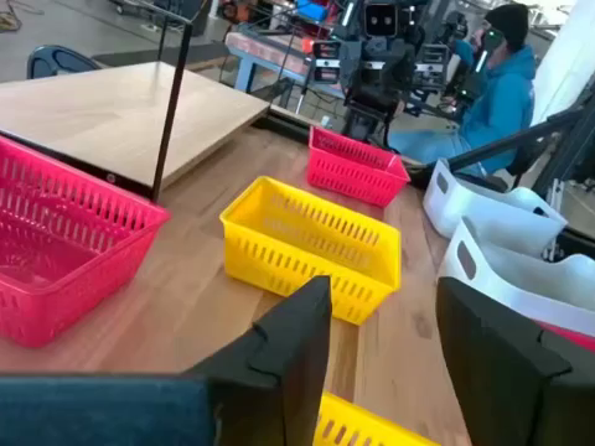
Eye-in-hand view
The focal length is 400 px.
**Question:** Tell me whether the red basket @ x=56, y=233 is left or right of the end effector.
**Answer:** left

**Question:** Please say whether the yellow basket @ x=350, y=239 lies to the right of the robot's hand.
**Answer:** Nope.

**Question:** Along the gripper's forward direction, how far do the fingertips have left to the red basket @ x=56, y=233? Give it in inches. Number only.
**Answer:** 7.3

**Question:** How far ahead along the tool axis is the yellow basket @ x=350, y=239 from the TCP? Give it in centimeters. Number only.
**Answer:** 29.3

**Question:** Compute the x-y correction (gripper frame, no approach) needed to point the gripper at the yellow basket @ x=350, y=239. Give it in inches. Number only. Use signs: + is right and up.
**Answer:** (-0.6, -4.0)

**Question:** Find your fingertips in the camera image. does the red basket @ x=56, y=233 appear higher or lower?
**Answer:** Higher.

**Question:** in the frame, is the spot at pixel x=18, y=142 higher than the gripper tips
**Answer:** Yep.

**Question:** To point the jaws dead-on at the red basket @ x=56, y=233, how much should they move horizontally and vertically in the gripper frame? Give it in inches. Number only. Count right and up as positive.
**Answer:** (-9.4, -2.1)

